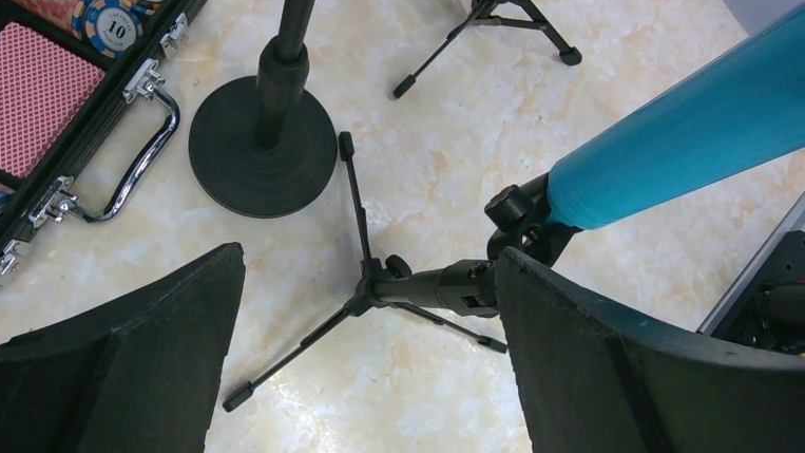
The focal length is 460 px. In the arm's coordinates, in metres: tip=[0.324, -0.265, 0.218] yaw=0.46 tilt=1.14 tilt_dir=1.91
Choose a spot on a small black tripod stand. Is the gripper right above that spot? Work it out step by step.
Small black tripod stand: pixel (362, 302)
Where the gripper would land: (298, 291)
Gap right in the picture ~ 0.041 m
Gap up in the picture ~ -0.008 m
Picture right, in the arm's axes = (cos(yaw), sin(yaw)) = (cos(0.46), sin(0.46)) = (0.896, 0.444)
Picture up, in the arm's axes = (-sin(yaw), cos(yaw)) = (-0.444, 0.896)
Move = gap right * picture right + gap up * picture up = 0.041 * (0.896, 0.444) + (-0.008) * (-0.444, 0.896) = (0.040, 0.011) m
Target = tip + move = (0.324, -0.265) + (0.040, 0.011) = (0.364, -0.254) m
Distance to move = sqrt(0.040**2 + 0.011**2) = 0.041 m
Lined up (within 0.02 m)? 0.041 >= 0.02, so no
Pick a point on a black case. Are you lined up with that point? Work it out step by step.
Black case: pixel (42, 202)
Where the gripper would land: (298, 291)
Gap right in the picture ~ -0.160 m
Gap up in the picture ~ 0.047 m
Picture right, in the arm's axes = (cos(yaw), sin(yaw)) = (cos(0.46), sin(0.46)) = (0.896, 0.444)
Picture up, in the arm's axes = (-sin(yaw), cos(yaw)) = (-0.444, 0.896)
Move = gap right * picture right + gap up * picture up = -0.160 * (0.896, 0.444) + 0.047 * (-0.444, 0.896) = (-0.164, -0.029) m
Target = tip + move = (0.324, -0.265) + (-0.164, -0.029) = (0.160, -0.294) m
Distance to move = sqrt((-0.164)**2 + (-0.029)**2) = 0.167 m
Lined up (within 0.02 m)? 0.167 >= 0.02, so no
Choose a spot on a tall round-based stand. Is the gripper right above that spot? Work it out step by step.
Tall round-based stand: pixel (263, 135)
Where the gripper would land: (298, 291)
Gap right in the picture ~ -0.033 m
Gap up in the picture ~ 0.101 m
Picture right, in the arm's axes = (cos(yaw), sin(yaw)) = (cos(0.46), sin(0.46)) = (0.896, 0.444)
Picture up, in the arm's axes = (-sin(yaw), cos(yaw)) = (-0.444, 0.896)
Move = gap right * picture right + gap up * picture up = -0.033 * (0.896, 0.444) + 0.101 * (-0.444, 0.896) = (-0.074, 0.076) m
Target = tip + move = (0.324, -0.265) + (-0.074, 0.076) = (0.250, -0.189) m
Distance to move = sqrt((-0.074)**2 + 0.076**2) = 0.106 m
Lined up (within 0.02 m)? 0.106 >= 0.02, so no
